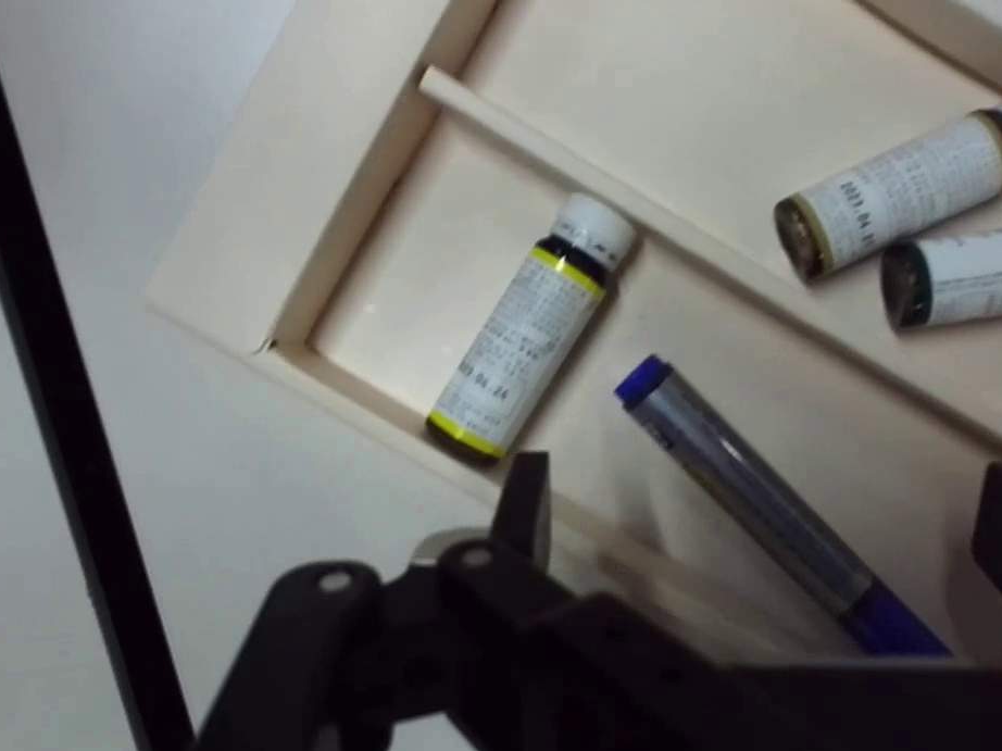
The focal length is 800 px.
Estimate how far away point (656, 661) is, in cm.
8.7
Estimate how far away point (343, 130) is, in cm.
20.6
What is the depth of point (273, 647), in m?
0.095
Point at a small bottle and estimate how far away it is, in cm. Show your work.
Location: (527, 330)
Opposite edges: (458, 450), (608, 206)
Size in pixels = √((608 − 458)² + (450 − 206)²) = 286 px
Physical size ≈ 7.7 cm
Distance from the camera = focal length × physical size ÷ size in pixels = 800 × 7.7 ÷ 286 = 21.5 cm
